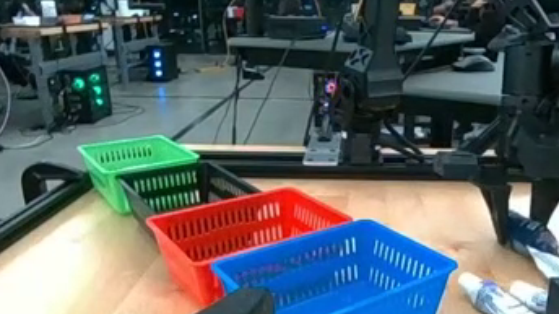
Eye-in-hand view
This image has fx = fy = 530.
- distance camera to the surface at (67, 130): 410.3 centimetres
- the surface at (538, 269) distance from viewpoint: 46.3 centimetres
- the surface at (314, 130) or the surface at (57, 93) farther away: The surface at (57, 93)
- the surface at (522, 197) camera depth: 60.6 centimetres
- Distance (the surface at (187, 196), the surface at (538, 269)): 40.5 centimetres
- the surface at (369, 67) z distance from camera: 68.9 centimetres
